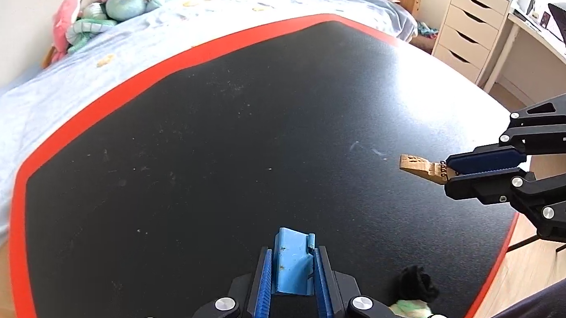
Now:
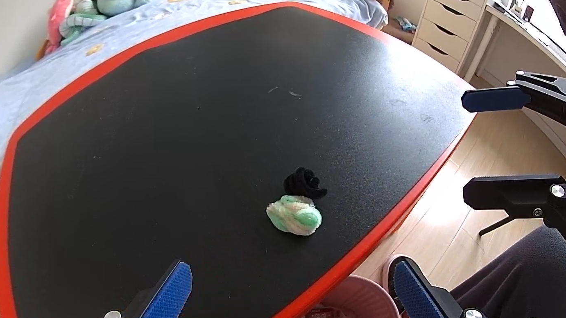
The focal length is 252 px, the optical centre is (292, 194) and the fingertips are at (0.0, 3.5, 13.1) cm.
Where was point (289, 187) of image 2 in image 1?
[405, 290]
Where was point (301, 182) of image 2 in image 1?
[418, 287]
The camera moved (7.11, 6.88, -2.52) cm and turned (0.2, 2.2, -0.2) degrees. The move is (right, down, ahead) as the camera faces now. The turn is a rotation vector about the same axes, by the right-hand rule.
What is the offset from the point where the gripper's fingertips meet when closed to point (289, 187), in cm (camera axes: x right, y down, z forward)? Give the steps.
Match in image 1: (405, 290)
Lens distortion: too large to triangulate
Depth ≈ 17.7 cm
Right of the camera = (x - centre x) × depth / focal length = (289 - 292) × 17.7 / 252 = -0.2 cm
Down from the camera = (y - centre y) × depth / focal length = (187 - 194) × 17.7 / 252 = -0.5 cm
Offset = (right, down, depth) - fingertips = (-0.2, -0.5, 17.7) - (0.0, 3.5, 13.1) = (-0.2, -4.0, 4.6) cm
Between the fingers? no
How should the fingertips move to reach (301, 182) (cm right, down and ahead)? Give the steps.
Match in image 1: (418, 287)
Lens distortion: too large to triangulate
Depth ≈ 17.4 cm
Right of the camera = (x - centre x) × depth / focal length = (301 - 292) × 17.4 / 252 = 0.6 cm
Down from the camera = (y - centre y) × depth / focal length = (182 - 194) × 17.4 / 252 = -0.8 cm
Offset = (right, down, depth) - fingertips = (0.6, -0.8, 17.4) - (0.0, 3.5, 13.1) = (0.6, -4.3, 4.3) cm
Between the fingers? no
